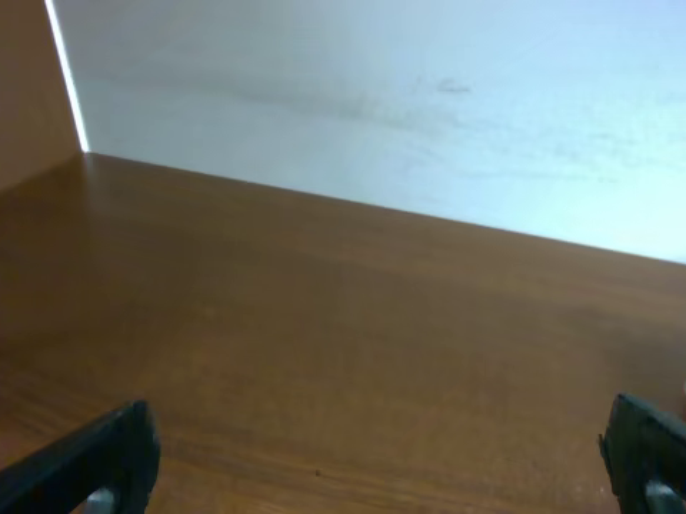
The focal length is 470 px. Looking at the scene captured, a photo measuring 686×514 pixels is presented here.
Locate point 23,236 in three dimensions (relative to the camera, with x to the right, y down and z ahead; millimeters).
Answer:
(-348, -23, 540)

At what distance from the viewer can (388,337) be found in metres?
0.432

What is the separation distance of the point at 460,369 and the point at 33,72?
2.170 feet

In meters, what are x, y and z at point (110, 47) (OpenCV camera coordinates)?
(-0.311, -0.282, 0.654)

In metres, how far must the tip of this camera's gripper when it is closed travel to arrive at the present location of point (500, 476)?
0.273

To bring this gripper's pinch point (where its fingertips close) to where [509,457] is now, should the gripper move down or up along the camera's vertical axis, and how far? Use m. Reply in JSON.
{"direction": "down", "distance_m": 0.114}

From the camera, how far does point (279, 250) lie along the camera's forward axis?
0.544 m

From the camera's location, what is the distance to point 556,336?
1.453 feet

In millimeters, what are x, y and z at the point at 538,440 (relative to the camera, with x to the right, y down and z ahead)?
(150, 142, 342)

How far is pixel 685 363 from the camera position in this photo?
0.418 metres

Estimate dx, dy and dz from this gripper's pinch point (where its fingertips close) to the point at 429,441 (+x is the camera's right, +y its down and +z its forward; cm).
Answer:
(5.6, 10.3, 24.4)

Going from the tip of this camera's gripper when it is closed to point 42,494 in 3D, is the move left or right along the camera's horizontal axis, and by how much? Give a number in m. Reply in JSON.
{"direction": "left", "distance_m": 0.051}

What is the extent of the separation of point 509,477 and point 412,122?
1.391ft

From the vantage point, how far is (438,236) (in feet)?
1.955

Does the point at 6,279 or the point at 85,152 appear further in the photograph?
the point at 85,152

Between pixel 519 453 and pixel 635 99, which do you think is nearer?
pixel 519 453

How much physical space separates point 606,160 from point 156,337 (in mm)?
533

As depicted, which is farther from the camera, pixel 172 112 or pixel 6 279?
pixel 172 112

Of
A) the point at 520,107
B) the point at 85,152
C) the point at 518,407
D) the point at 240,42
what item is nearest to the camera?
the point at 518,407

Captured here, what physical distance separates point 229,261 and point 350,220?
17.2 cm

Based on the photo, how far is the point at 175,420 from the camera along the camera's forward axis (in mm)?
348

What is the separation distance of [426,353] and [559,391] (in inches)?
4.70

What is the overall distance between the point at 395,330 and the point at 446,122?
0.284 metres

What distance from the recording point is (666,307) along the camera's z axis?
1.622 feet

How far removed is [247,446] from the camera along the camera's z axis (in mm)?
332

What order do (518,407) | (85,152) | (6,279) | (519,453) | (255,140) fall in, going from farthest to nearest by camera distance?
(85,152)
(255,140)
(6,279)
(518,407)
(519,453)

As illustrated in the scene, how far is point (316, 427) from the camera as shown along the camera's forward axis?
347 mm
